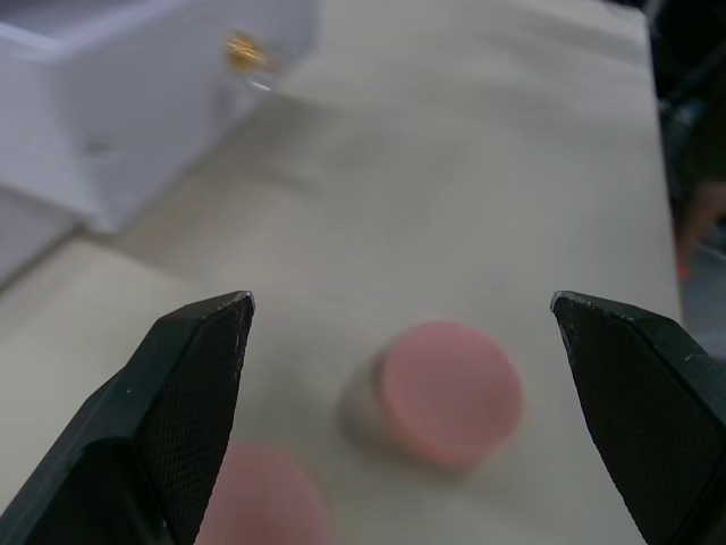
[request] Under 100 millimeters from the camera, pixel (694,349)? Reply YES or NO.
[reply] YES
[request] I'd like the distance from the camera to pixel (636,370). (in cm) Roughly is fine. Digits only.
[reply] 7
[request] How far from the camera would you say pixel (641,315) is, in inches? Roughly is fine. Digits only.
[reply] 3
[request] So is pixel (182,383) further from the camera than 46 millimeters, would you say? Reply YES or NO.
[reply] YES
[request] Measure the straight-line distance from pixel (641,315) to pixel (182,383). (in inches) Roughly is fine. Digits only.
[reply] 3
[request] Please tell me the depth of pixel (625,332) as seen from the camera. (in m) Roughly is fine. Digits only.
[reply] 0.07
